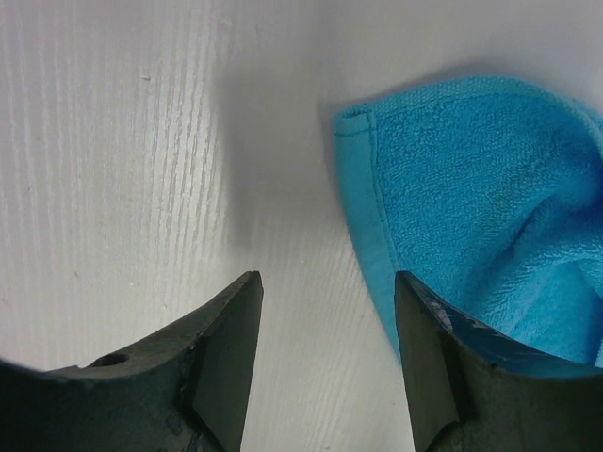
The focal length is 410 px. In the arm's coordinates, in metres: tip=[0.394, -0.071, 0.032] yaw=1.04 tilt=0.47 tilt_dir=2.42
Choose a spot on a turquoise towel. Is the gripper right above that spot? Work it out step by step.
Turquoise towel: at (510, 200)
Spot straight below the gripper: (322, 252)
Gap right in the image ~ 0.072 m
Gap up in the image ~ 0.023 m
Image right, in the arm's axes = (cos(yaw), sin(yaw)) = (cos(1.04), sin(1.04)) = (0.506, 0.862)
Image up, in the arm's axes = (-sin(yaw), cos(yaw)) = (-0.862, 0.506)
Move = gap right * image right + gap up * image up = 0.072 * (0.506, 0.862) + 0.023 * (-0.862, 0.506) = (0.017, 0.074) m
New position = tip + move = (0.394, -0.071) + (0.017, 0.074) = (0.411, 0.003) m
Distance to move = sqrt(0.017**2 + 0.074**2) = 0.076 m
Lined up (within 0.02 m)? 0.076 >= 0.02, so no
